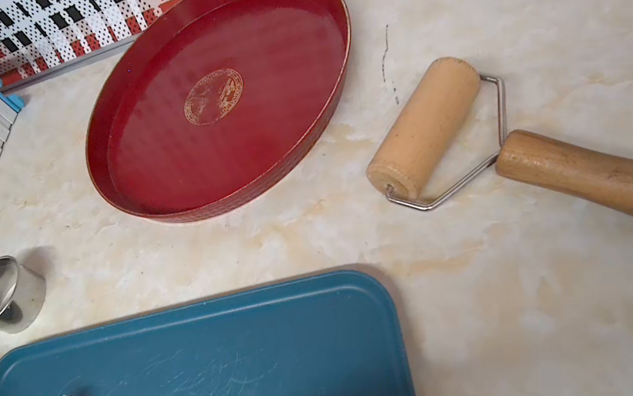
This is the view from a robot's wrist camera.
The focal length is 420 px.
[request] Kindly provide the distance between point (320, 153) and point (202, 272). Measure in inches.
[reply] ~5.5 inches
[request] Find the distance between point (514, 210) and the camera. Measure in inches.
[reply] ~12.1 inches
[request] Find the depth of point (202, 272). Measure in inches.
[reply] ~13.8 inches
[request] Is point (320, 153) more than 20 inches from where the picture was taken? Yes or no?
[reply] no
[request] what depth is point (264, 134) at
Measure in inches.
[reply] ~16.0 inches
[request] What's the z-distance of point (80, 113) from the camera in inches?
[reply] ~21.0 inches
[request] What's the spatial distance between point (526, 292) and point (178, 247) in inches?
[reply] ~10.6 inches
